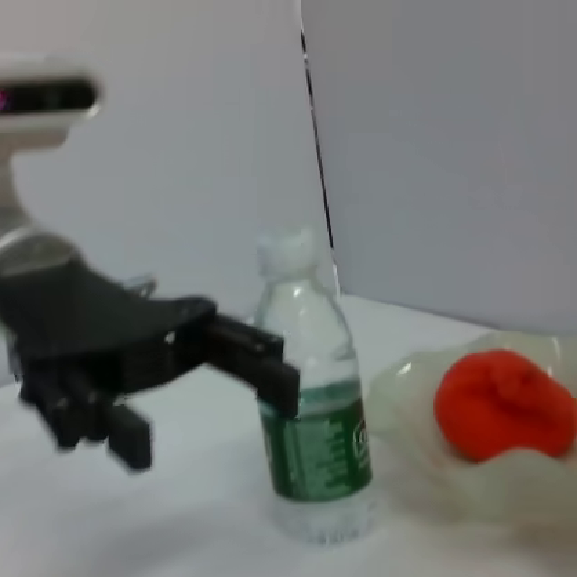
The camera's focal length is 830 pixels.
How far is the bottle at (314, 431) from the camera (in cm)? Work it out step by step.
True size ≈ 17.6 cm
Endpoints: (288, 233), (329, 544)
Size in pixels = √((329 - 288)² + (544 - 233)²) = 314 px
Distance from the camera = focal length · true size / size in pixels = 830 · 17.6 / 314 = 46.5 cm
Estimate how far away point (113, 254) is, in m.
0.922
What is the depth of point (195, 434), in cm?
67.2
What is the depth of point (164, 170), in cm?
92.4
